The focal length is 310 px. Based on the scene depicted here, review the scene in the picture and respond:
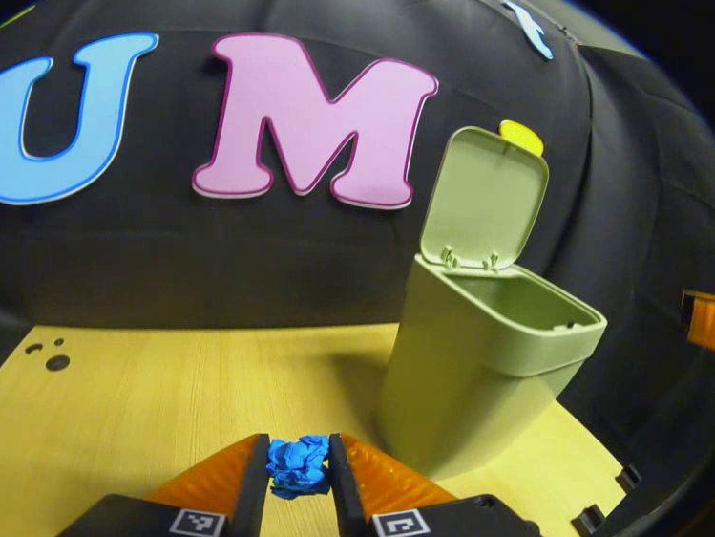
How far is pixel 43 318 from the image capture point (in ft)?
1.139

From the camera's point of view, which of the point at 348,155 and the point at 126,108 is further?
the point at 348,155

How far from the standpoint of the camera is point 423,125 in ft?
1.508

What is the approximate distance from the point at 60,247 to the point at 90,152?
186 millimetres

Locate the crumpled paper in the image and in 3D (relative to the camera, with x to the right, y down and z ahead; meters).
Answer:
(298, 466), at (-0.020, 0.092, 0.099)

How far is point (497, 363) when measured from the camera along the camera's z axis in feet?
0.704

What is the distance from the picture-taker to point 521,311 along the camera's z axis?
41.5cm

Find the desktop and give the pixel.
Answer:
(143, 399)

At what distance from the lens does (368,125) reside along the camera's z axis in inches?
16.91

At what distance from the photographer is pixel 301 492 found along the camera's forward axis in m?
0.093

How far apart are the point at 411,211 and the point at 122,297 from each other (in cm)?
53.8

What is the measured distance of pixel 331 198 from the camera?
471mm

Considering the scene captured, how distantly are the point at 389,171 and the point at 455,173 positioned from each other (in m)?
0.168

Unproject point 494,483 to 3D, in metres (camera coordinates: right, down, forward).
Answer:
(0.223, 0.335, 0.304)

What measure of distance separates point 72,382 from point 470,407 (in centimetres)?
57.1

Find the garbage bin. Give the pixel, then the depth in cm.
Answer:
[482,360], 22.5 cm

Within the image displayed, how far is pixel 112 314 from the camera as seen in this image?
417 mm

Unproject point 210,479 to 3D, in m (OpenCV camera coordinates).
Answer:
(-0.048, 0.084, 0.073)

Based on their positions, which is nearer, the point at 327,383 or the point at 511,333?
the point at 511,333

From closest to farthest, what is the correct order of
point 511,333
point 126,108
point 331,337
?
point 511,333
point 126,108
point 331,337
